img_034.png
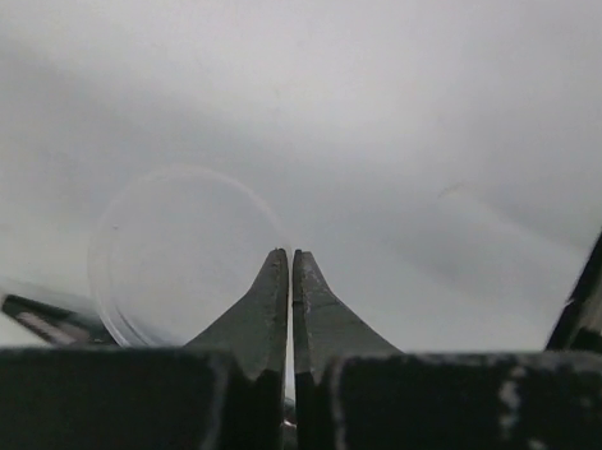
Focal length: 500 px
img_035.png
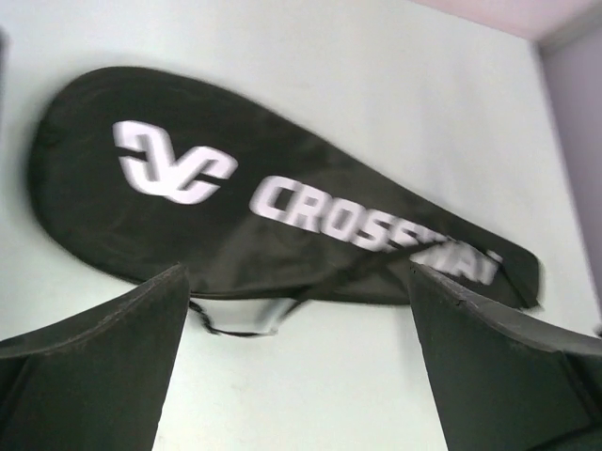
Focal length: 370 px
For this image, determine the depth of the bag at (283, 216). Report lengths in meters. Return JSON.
{"value_m": 0.403}
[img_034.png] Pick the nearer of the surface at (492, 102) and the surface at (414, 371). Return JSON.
{"value": "surface at (414, 371)"}
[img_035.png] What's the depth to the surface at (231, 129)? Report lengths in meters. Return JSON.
{"value_m": 0.410}
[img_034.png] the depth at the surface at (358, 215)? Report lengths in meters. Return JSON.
{"value_m": 0.252}
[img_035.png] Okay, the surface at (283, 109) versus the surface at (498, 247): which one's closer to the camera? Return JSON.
{"value": "surface at (283, 109)"}
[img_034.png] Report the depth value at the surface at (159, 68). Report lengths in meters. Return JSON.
{"value_m": 0.250}
